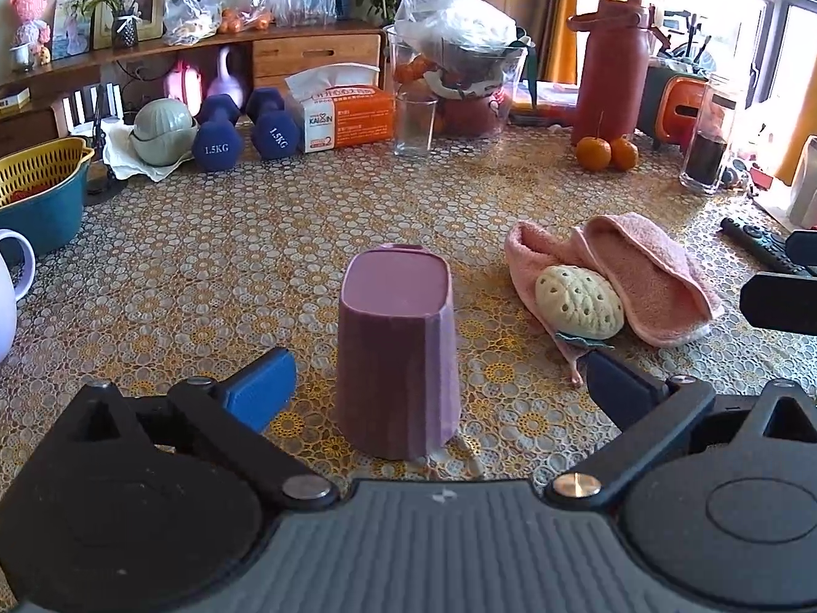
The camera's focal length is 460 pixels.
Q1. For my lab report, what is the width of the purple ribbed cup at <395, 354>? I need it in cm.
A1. 5.8 centimetres

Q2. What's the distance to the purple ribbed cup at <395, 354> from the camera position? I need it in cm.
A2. 20.5 centimetres

